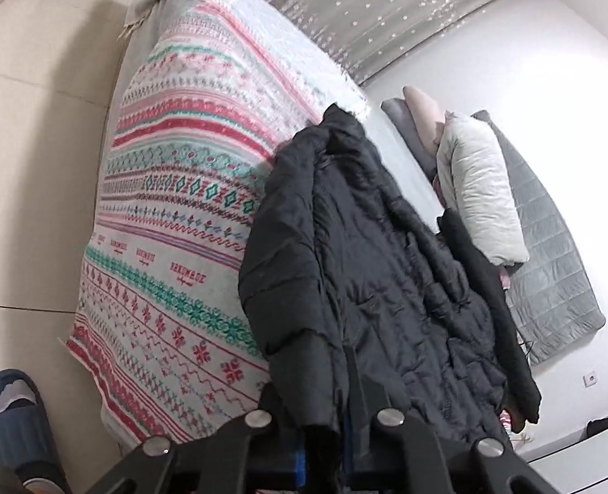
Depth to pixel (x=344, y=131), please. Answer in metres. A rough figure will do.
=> 0.35 metres
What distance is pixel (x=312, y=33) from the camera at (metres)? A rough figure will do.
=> 2.22 metres
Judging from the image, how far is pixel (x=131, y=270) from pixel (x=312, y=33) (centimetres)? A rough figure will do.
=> 260 centimetres
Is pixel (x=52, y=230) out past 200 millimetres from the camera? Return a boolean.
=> true
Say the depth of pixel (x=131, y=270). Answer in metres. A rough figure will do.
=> 0.28 metres
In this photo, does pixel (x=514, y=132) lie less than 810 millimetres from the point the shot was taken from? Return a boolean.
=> false
